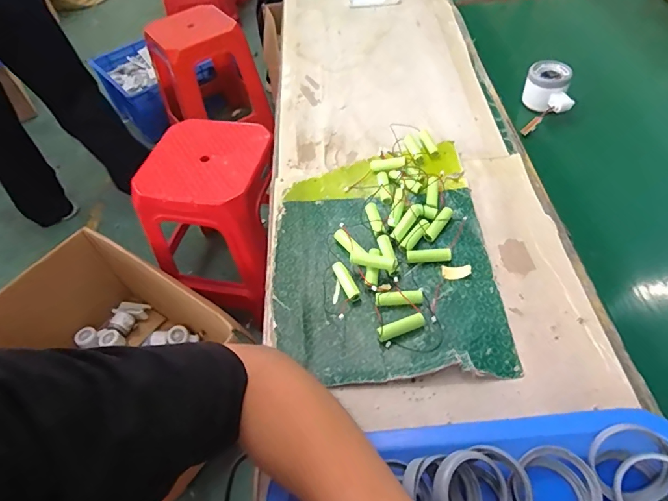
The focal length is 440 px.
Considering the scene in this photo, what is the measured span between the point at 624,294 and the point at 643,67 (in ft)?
1.690

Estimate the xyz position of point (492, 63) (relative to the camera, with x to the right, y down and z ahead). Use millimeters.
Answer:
(561, -662, 1573)

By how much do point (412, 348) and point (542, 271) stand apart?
17.2cm

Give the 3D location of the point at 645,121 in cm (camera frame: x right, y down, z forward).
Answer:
(70.3, -29.2, 100.1)

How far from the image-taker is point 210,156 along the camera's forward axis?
1109 mm

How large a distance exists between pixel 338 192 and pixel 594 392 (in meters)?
0.362

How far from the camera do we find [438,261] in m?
0.501

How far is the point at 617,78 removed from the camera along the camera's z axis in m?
1.046

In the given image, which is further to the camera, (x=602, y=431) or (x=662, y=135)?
(x=662, y=135)

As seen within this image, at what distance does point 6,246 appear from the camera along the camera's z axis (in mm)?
1677

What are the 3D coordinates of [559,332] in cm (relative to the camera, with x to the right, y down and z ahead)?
(22.2, 8.1, 43.8)

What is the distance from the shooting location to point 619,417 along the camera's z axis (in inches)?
13.62

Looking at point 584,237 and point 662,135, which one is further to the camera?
point 584,237

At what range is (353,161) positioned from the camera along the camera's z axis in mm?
635

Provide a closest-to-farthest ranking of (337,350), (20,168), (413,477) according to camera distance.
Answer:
(413,477)
(337,350)
(20,168)

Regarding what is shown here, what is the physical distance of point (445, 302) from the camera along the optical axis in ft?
1.550

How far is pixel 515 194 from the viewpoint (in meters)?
0.562

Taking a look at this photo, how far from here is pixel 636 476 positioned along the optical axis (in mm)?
349

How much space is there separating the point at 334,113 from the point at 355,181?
0.162 metres

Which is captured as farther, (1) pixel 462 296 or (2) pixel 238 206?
(2) pixel 238 206

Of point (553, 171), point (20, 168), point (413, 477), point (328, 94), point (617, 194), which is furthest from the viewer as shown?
point (20, 168)

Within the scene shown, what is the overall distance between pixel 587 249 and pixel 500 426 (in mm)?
941

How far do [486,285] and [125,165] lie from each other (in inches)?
48.21
